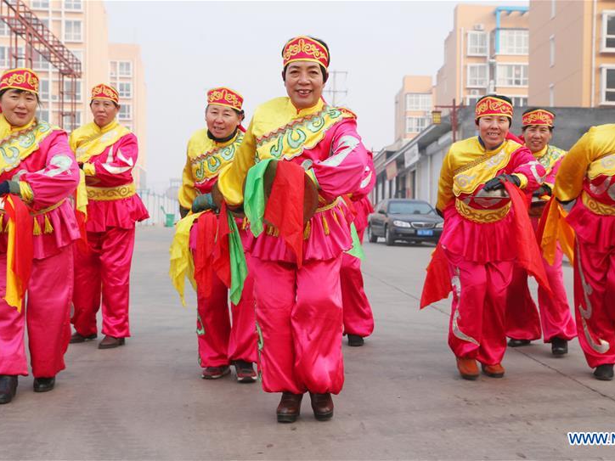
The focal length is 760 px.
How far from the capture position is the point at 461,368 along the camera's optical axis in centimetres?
544

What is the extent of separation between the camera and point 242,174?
4499mm

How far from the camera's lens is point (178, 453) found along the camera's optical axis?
380 cm

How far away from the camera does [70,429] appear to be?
4225 millimetres

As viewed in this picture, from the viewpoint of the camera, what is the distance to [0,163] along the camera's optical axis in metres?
5.06

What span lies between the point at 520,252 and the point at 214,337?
2.31m

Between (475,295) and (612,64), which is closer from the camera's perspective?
(475,295)

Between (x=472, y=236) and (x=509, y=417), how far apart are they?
1.56 meters

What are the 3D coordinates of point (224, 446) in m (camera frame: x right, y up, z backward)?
(-0.43, -1.11, -3.91)

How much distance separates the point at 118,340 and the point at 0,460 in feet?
10.2

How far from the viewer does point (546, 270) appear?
6666 millimetres

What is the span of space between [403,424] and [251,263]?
1.26 m

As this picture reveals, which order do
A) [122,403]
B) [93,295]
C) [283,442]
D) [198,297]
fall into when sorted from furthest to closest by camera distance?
[93,295], [198,297], [122,403], [283,442]

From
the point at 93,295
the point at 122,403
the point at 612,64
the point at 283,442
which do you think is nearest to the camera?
the point at 283,442

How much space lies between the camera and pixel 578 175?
560 cm

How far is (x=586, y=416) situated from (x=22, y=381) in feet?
12.6

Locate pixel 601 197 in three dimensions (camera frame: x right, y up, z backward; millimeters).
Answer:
(2146, 242, -5481)

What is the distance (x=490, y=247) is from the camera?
5.50 m

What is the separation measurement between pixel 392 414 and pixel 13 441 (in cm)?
211

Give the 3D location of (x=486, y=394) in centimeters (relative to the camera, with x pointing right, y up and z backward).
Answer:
(118, -108, -496)

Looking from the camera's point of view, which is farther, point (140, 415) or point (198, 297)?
point (198, 297)

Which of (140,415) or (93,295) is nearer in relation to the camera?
(140,415)

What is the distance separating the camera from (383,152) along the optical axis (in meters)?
62.2
